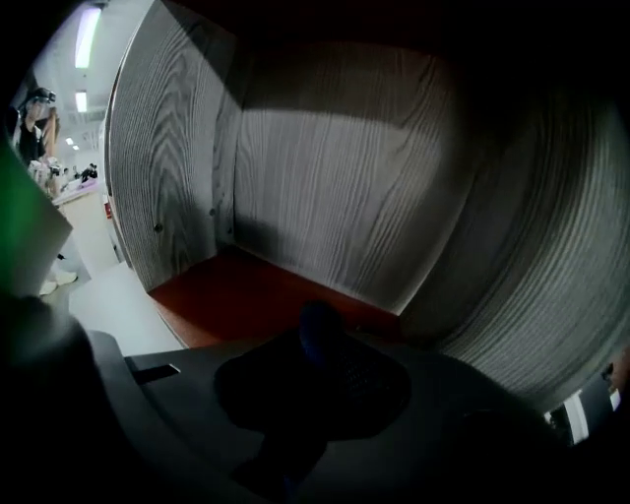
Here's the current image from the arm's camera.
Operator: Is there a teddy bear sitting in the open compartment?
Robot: No, there isn't.
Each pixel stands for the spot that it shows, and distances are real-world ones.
Operator: Between the spot at pixel 373,131 and the spot at pixel 218,328, what's the distance?
Robot: 21.0 centimeters
Operator: Camera distance of the spot @ 247,290?
Robot: 14.6 centimeters
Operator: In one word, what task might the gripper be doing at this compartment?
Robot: Reaching
Operator: Depth reading at the spot at pixel 373,131?
Robot: 10.0 centimeters
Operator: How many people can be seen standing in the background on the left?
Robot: There appears to be one person there.
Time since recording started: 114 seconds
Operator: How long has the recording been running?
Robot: The recording has been running for 114 seconds.
Operator: Please compute the straight-line distance between the spot @ 247,290 and the spot at pixel 259,128.
Robot: 17.6 centimeters
